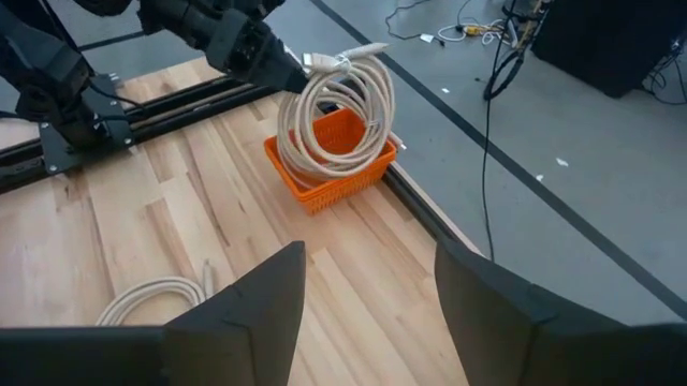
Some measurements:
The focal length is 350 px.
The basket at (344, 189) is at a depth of 48 centimeters.
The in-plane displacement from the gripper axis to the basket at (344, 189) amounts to 1 centimeter left and 11 centimeters down.
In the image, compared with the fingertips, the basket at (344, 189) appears higher.
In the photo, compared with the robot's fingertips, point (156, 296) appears lower.
